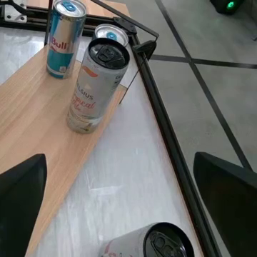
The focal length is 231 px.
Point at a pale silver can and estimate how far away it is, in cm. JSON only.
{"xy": [93, 86], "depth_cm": 30.0}
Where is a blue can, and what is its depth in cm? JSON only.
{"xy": [60, 38], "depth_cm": 36.3}
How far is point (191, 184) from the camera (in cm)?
44.4
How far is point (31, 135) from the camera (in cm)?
36.1
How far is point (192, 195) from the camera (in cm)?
43.2
